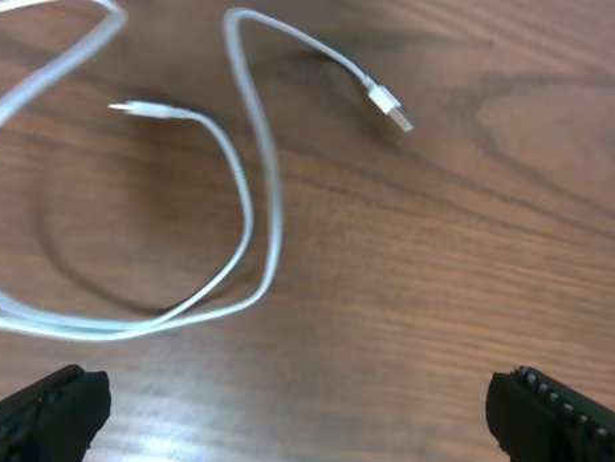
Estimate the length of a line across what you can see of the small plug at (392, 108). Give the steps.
True span: about 3.0 cm
Endpoints: (372, 86), (411, 129)
Apparent span = sqrt((411 - 372)^2 + (129 - 86)^2) = 58 px
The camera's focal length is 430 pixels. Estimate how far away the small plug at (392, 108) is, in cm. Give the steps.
Depth = focal length * true span / apparent span = 430 * 3.0 / 58 = 22.2 cm
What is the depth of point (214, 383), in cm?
20.6
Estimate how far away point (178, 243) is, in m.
0.20
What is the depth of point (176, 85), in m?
0.21
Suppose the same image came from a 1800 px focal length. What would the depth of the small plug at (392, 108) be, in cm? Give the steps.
Depth = focal length * true span / apparent span = 1800 * 3.0 / 58 = 93.1 cm
